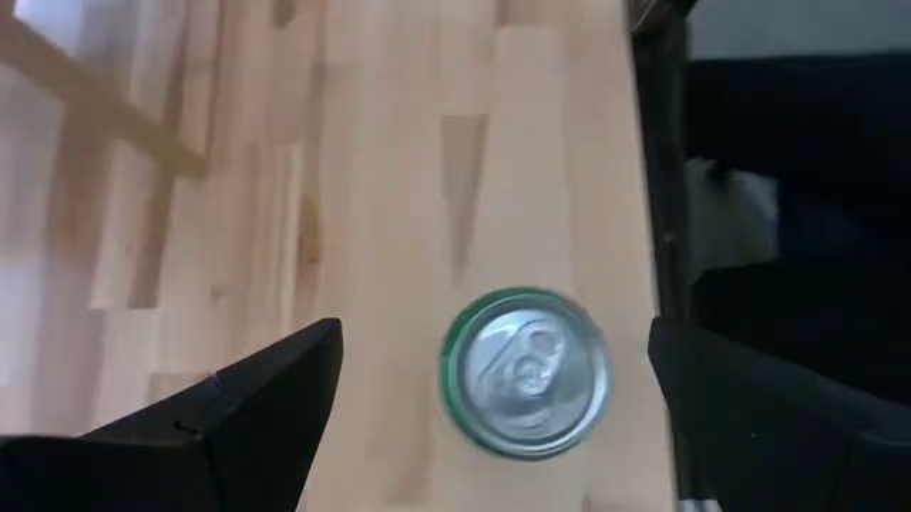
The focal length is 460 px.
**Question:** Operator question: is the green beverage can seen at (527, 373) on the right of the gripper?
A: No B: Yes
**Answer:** B: Yes

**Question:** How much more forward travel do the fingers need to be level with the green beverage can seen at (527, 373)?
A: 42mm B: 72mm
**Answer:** A: 42mm

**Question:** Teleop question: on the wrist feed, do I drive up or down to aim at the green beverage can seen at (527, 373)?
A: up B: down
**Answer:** B: down

